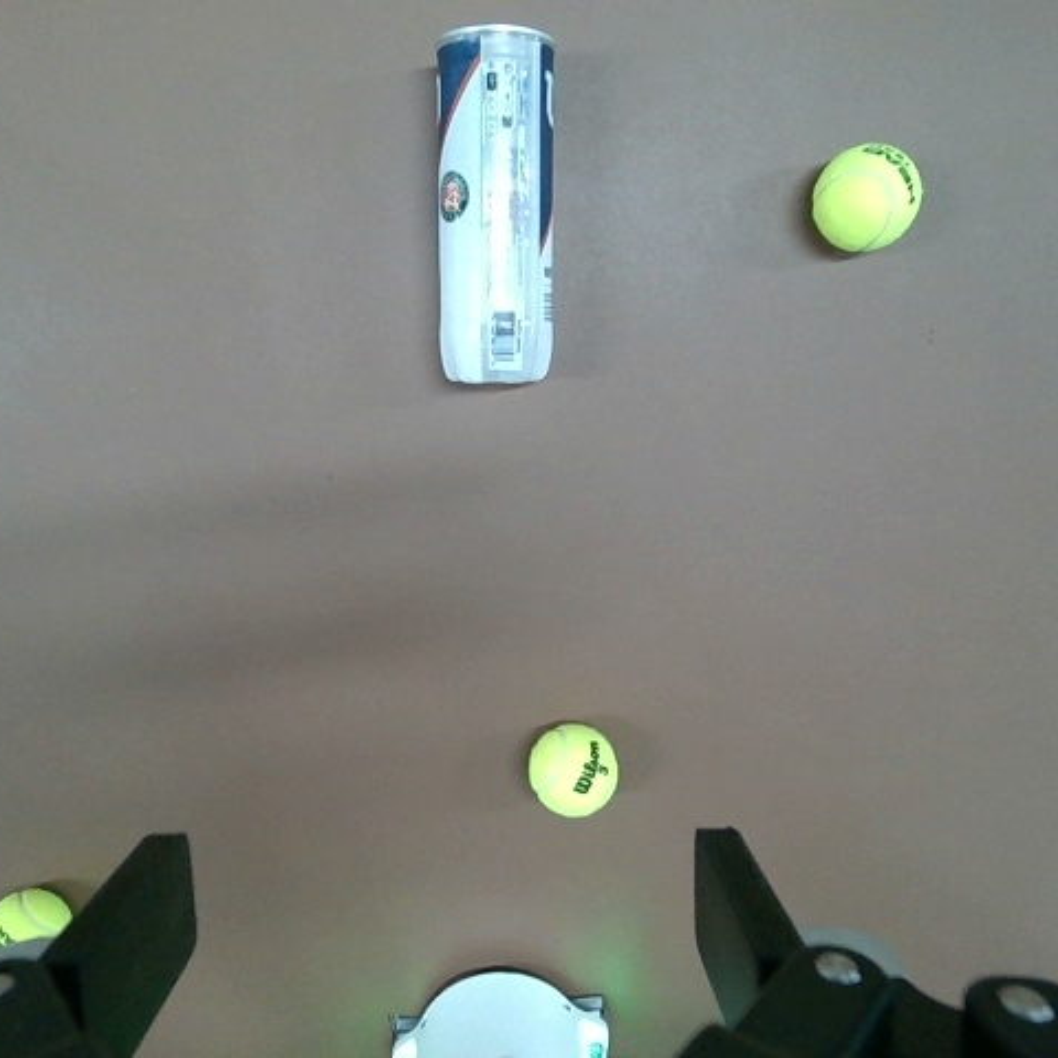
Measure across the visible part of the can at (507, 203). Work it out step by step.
True size: about 7.2 cm
Endpoints: (437, 203), (552, 203)
Apparent size = 552 - 437 = 115 px
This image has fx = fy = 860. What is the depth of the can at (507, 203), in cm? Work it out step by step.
Distance from the camera = focal length * true size / apparent size = 860 * 7.2 / 115 = 53.8 cm
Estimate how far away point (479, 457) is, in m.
0.636
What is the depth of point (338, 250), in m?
0.600
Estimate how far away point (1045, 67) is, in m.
0.576
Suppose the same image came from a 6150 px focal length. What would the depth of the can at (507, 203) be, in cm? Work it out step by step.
Distance from the camera = focal length * true size / apparent size = 6150 * 7.2 / 115 = 385.0 cm
